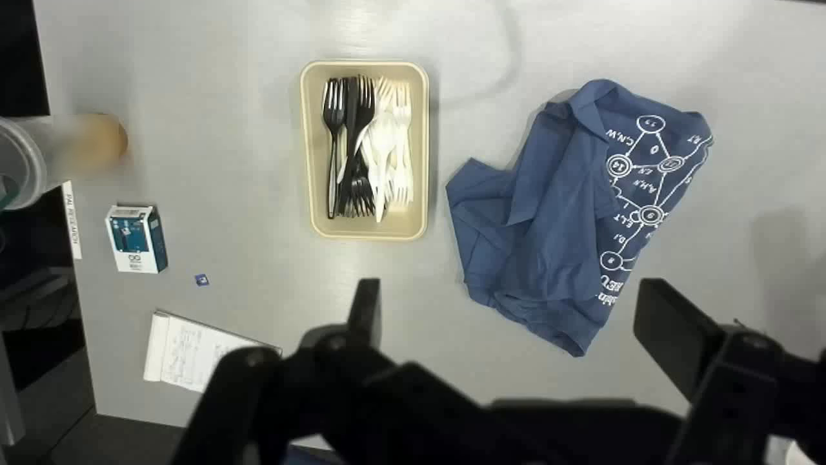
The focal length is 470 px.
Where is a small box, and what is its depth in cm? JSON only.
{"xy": [133, 238], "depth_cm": 68.1}
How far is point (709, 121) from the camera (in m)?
0.578
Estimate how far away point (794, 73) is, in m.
0.549
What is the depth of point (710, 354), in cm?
12.0
